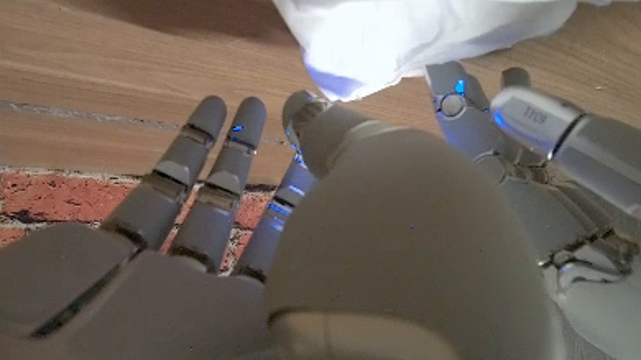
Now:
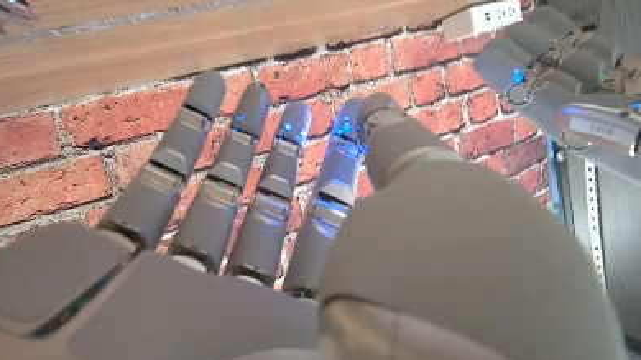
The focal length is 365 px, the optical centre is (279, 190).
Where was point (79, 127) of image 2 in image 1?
[15, 195]
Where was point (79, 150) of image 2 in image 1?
[4, 218]
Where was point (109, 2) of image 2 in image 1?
[76, 98]
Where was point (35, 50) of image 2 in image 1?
out of view
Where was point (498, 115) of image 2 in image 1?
hidden
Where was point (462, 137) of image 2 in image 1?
hidden
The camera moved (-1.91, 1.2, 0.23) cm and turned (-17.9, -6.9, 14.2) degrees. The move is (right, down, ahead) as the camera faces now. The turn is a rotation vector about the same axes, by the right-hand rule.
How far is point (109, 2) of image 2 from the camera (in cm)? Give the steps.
Match in image 1: (76, 98)
Lens distortion: small, but non-square pixels can throw off triangulation
Depth by eye ≈ 25.1 cm
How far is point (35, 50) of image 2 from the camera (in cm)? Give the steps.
Match in image 1: out of view, so can't triangulate
Depth by eye ≈ 29.5 cm
